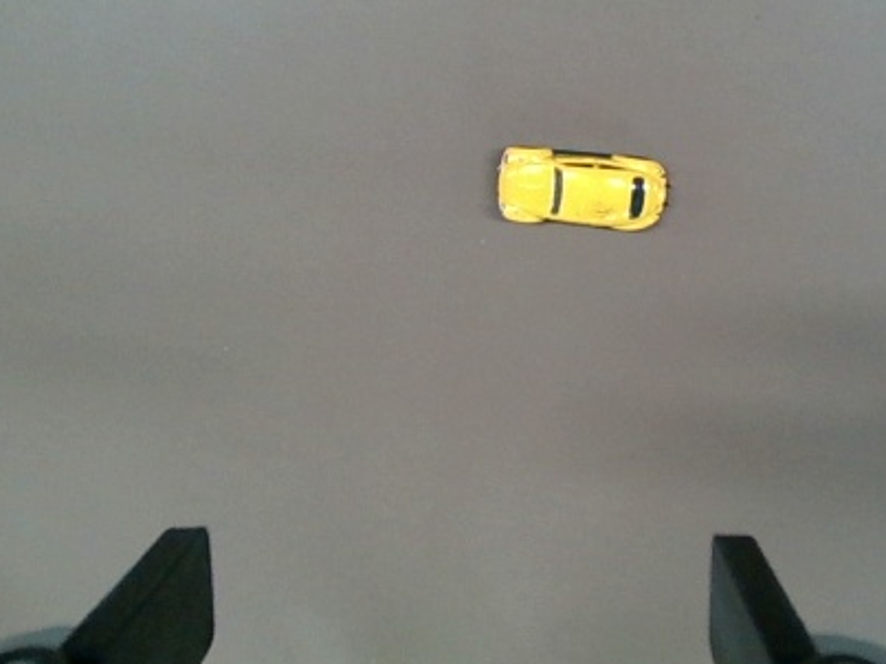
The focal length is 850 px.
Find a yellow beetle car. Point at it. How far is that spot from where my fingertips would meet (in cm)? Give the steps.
Where the fingertips would meet: at (468, 552), depth ~ 16.4 cm
Yellow beetle car: at (599, 190), depth ~ 51.9 cm
Ahead = object depth - fingertip depth = 51.9 - 16.4 = 35.5 cm
Right of the fingertips ~ 5.6 cm
Down from the fingertips ~ -9.2 cm
Distance = sqrt(ahead**2 + right**2 + down**2) = sqrt(35.5**2 + 5.6**2 + (-9.2)**2) = 37.1 cm
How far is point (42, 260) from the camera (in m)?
0.583
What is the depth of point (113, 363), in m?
0.597
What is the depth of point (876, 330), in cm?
56.7
